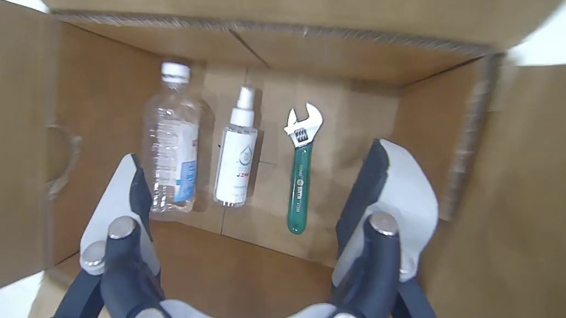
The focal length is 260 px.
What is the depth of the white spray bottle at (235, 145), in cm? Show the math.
True size ≈ 3.9 cm
Opposite edges: (221, 143), (254, 149)
Size in pixels = sqrt((254 - 221)^2 + (149 - 143)^2) = 34 px
Distance = focal length * true size / size in pixels = 260 * 3.9 / 34 = 29.8 cm
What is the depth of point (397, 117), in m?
0.270
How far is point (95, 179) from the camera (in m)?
0.266
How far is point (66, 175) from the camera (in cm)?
23.6
